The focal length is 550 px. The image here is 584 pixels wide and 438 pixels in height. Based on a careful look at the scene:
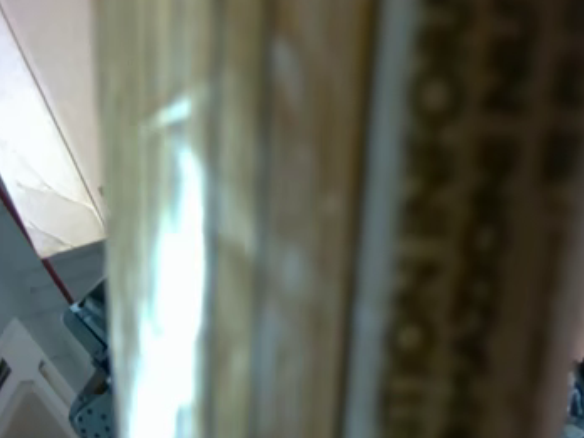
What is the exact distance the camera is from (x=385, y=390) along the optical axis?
0.059m

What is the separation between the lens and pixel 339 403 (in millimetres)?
61

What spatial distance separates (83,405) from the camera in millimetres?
519

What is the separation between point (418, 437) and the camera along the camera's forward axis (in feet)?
0.195

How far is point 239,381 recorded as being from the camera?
0.061m

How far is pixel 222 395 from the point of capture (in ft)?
0.202

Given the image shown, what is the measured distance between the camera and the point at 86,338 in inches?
19.56
